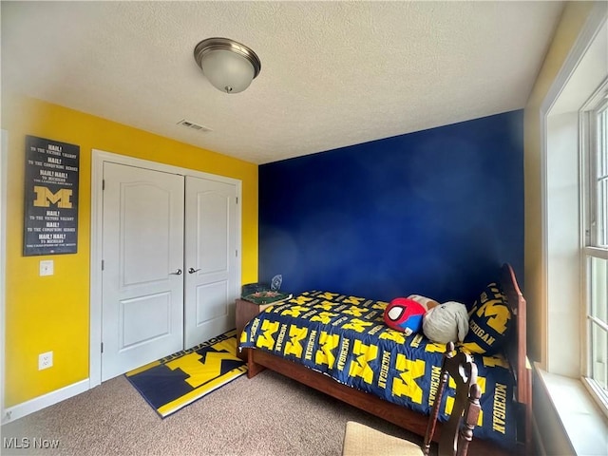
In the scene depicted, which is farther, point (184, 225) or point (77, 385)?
point (184, 225)

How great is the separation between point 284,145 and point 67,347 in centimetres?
277

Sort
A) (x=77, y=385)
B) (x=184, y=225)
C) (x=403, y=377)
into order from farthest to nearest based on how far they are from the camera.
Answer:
(x=184, y=225) → (x=77, y=385) → (x=403, y=377)

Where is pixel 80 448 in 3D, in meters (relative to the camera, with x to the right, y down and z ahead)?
(-1.40, 1.38, 1.57)

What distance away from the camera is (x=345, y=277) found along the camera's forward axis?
9.93 ft

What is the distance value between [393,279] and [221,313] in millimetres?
2246

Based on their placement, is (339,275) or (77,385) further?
(339,275)

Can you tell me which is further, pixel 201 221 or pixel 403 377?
pixel 201 221

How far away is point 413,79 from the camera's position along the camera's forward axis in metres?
1.67

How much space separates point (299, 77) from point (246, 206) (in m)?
2.28

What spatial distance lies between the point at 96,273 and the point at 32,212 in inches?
26.0

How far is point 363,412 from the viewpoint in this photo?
193cm

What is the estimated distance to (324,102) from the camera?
1.98m

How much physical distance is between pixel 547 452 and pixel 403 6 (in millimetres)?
2352

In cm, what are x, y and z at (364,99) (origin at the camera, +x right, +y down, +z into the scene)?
(46, -99, 193)

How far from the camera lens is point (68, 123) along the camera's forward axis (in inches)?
82.0

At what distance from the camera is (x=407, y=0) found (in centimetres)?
109

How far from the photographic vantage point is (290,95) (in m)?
1.87

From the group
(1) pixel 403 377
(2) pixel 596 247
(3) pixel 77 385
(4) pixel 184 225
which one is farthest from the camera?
(4) pixel 184 225

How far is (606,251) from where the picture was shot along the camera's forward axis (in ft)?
3.68

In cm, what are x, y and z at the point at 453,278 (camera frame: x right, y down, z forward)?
(141, 48, 236)

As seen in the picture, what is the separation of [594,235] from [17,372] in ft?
12.4

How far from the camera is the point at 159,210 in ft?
8.75
